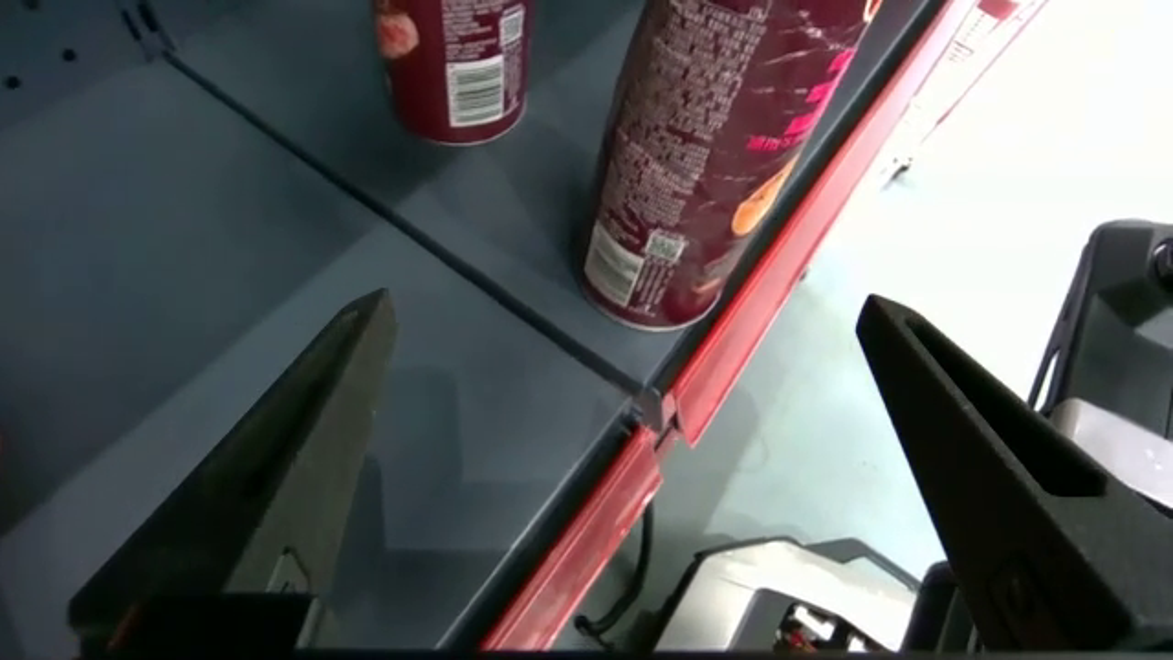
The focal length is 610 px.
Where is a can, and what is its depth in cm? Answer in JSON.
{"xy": [453, 43], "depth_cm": 23.7}
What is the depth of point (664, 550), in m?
1.10
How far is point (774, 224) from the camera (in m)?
0.29
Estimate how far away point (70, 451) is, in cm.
20.8
